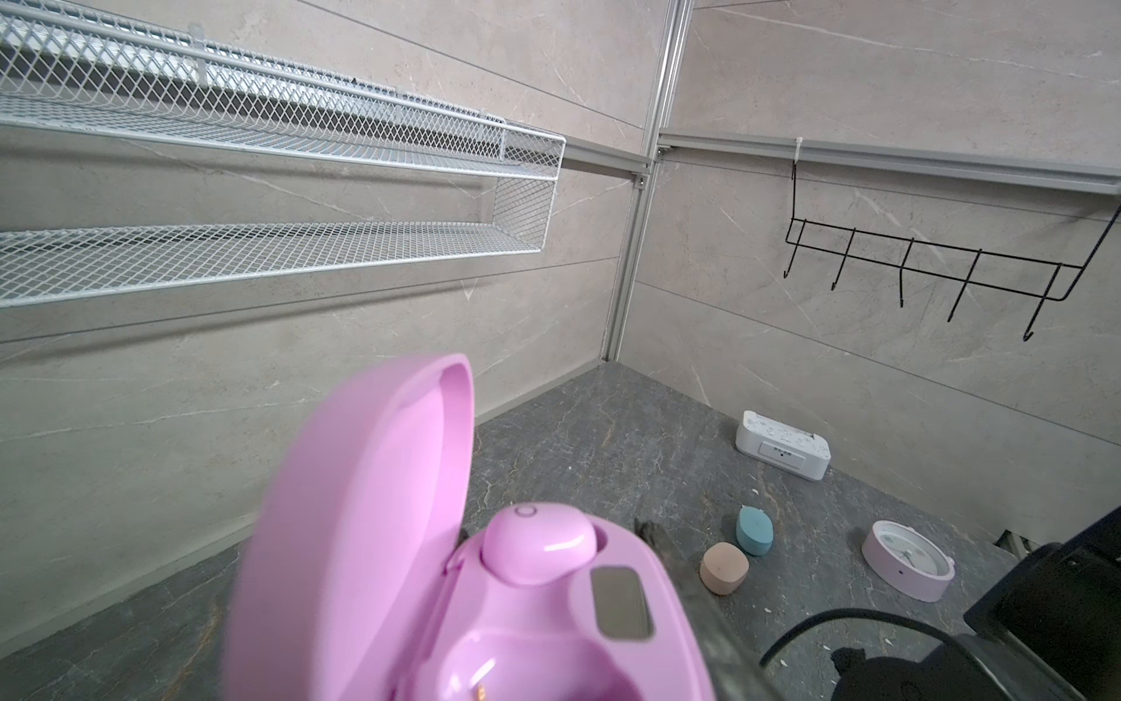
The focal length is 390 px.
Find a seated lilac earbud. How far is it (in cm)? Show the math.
Position in the image: (538, 545)
Edges: (480, 548), (596, 540)
Apparent size = √((596 - 480)² + (548 - 540)²) = 116 px
Actual size ≈ 2.1 cm
Distance from the camera = focal length × actual size / apparent size = 390 × 2.1 / 116 = 7.1 cm
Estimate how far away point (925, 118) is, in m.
0.59
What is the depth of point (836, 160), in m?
0.65
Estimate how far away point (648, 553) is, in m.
0.07
